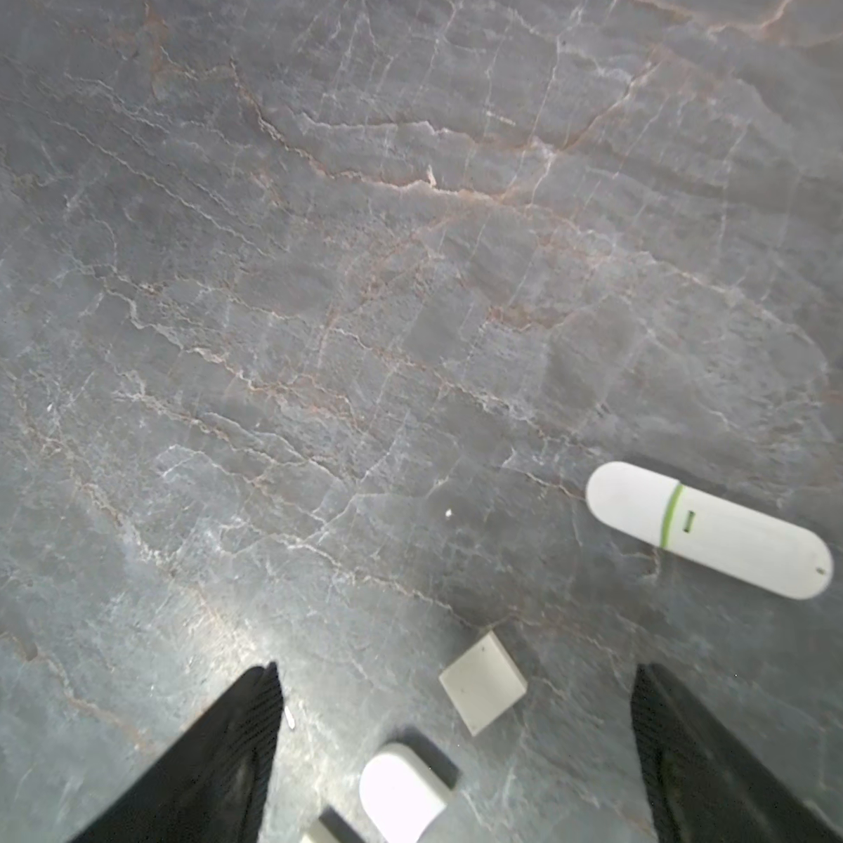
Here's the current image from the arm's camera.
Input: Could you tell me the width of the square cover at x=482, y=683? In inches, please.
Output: About 0.7 in
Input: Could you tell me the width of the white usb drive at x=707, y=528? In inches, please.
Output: About 0.7 in
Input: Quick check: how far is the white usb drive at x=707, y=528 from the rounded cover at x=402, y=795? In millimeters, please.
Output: About 102 mm
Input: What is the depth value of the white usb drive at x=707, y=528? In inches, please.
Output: About 4.8 in
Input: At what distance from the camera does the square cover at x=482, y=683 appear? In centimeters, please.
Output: About 12.3 cm
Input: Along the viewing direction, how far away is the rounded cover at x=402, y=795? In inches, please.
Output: About 4.8 in
